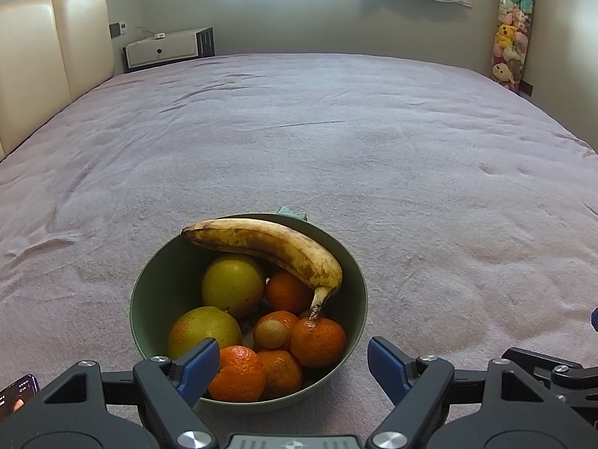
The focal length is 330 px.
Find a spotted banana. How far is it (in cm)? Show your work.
Location: (273, 244)
Opposite edges: (215, 219), (337, 290)
Size in the image = √((337 - 215)² + (290 - 219)²) = 141 px
True size ≈ 13.0 cm
Distance from the camera = focal length × true size / size in the image = 330 × 13.0 / 141 = 30.4 cm
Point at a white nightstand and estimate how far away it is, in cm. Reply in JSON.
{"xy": [162, 47], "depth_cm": 152.2}
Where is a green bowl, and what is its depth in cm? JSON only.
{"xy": [149, 278], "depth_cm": 27.7}
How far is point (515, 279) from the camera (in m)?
0.350
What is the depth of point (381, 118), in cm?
70.4
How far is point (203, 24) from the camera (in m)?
1.736
